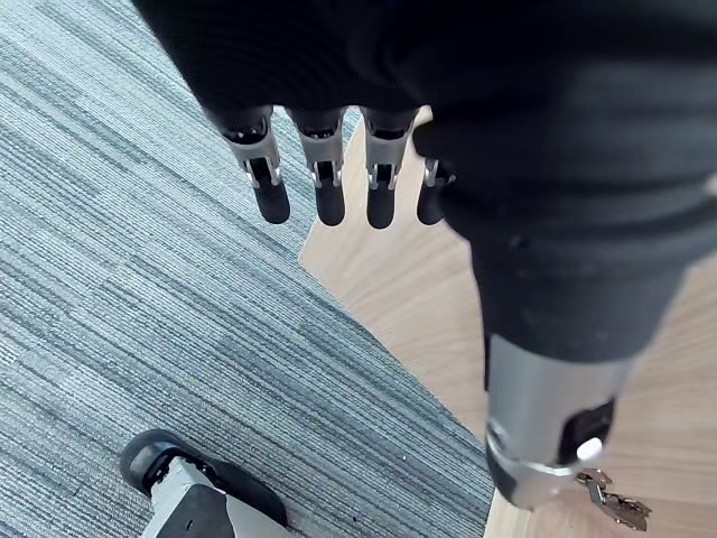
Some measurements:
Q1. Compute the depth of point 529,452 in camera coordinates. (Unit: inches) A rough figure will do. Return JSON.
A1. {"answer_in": 3}

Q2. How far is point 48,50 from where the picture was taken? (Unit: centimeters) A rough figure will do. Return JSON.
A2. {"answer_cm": 50}

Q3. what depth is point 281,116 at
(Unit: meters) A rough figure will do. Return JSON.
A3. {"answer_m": 0.63}

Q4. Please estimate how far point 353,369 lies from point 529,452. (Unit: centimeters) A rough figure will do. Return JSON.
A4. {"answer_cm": 44}

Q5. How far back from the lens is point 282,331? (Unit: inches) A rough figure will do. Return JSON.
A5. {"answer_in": 19}

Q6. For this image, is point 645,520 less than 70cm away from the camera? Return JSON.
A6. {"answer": true}

